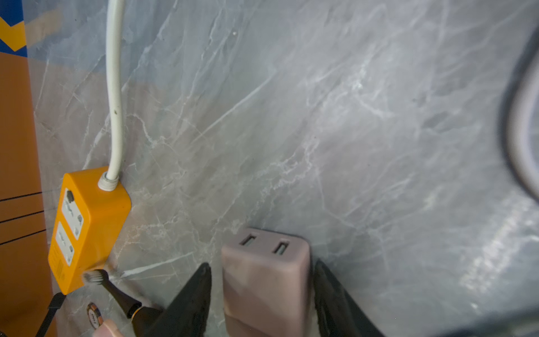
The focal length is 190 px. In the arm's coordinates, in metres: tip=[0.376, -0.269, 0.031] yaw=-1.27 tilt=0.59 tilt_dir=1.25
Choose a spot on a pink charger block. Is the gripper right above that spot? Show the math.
Pink charger block: at (266, 259)
Where the gripper would land: (264, 272)
Gap right in the picture ≈ 0.006 m
Gap up in the picture ≈ 0.014 m
Picture right, in the arm's axes = (cos(yaw), sin(yaw)) = (cos(-1.27), sin(-1.27)) = (0.296, -0.955)
Picture up, in the arm's axes = (-sin(yaw), cos(yaw)) = (0.955, 0.296)
Move = gap right × picture right + gap up × picture up = 0.006 × (0.296, -0.955) + 0.014 × (0.955, 0.296) = (0.015, -0.002) m
Target = tip + move = (0.376, -0.269) + (0.015, -0.002) = (0.391, -0.271) m
Distance to move = √(0.015² + (-0.002)²) = 0.015 m
Lined up (within 0.02 m)? 0.015 < 0.02, so yes
